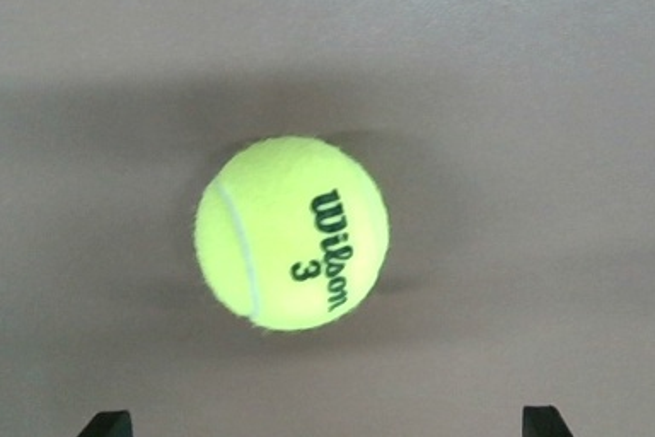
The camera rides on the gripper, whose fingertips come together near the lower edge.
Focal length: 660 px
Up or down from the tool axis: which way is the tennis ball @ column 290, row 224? Shift up.
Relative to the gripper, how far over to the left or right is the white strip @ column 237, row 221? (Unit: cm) 3 cm left, roughly.
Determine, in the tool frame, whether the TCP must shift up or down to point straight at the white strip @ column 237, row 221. It's up in the gripper's frame.
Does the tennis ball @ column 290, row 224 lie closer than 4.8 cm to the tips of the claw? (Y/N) N.
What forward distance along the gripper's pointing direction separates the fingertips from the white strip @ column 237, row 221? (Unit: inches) About 2 in along the axis.
